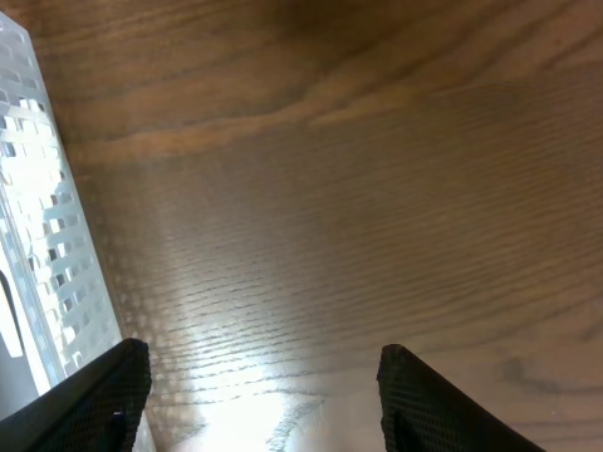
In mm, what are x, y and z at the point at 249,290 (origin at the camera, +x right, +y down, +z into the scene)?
(-35, 42, 265)

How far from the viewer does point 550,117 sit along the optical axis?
265 millimetres

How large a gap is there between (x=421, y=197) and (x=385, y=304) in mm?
73

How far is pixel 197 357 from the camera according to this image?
10.57 inches

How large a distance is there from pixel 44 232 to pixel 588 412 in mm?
364

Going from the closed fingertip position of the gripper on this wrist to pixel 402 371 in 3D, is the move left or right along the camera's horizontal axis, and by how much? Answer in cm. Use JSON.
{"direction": "right", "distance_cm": 3.0}

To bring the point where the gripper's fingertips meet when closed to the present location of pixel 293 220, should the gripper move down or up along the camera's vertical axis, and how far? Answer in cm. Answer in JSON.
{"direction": "up", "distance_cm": 3.8}

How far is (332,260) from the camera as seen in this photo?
0.27 m

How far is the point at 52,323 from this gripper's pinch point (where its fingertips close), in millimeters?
132

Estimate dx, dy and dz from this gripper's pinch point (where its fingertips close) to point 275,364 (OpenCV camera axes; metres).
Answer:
(-0.008, 0.059, 0.180)

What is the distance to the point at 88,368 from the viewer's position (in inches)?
2.79

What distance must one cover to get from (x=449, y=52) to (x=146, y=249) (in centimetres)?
22.3

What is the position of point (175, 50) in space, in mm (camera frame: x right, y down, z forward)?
(-76, -105, 238)

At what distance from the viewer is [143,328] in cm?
26.2

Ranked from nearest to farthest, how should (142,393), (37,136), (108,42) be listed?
(142,393) → (37,136) → (108,42)

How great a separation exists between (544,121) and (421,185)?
84mm

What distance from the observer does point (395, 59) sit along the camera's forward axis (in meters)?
0.25

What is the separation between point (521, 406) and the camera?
11.62 inches

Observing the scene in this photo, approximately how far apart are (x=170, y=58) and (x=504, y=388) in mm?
308

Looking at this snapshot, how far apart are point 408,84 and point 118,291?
0.739ft

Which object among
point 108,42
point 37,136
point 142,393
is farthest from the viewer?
point 108,42

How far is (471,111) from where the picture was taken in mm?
260

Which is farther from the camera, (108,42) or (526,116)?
(526,116)

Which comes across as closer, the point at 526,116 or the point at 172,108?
the point at 172,108

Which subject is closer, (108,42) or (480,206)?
(108,42)

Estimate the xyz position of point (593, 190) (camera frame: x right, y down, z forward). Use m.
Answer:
(0.183, -0.023, 0.275)

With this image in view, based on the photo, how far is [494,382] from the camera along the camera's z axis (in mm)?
291
